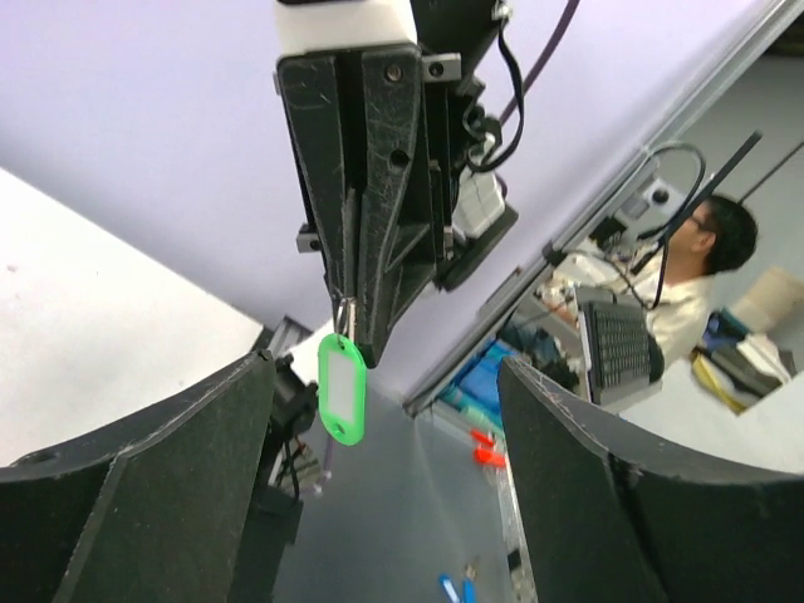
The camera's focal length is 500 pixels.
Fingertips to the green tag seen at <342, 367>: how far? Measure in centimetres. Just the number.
3.0
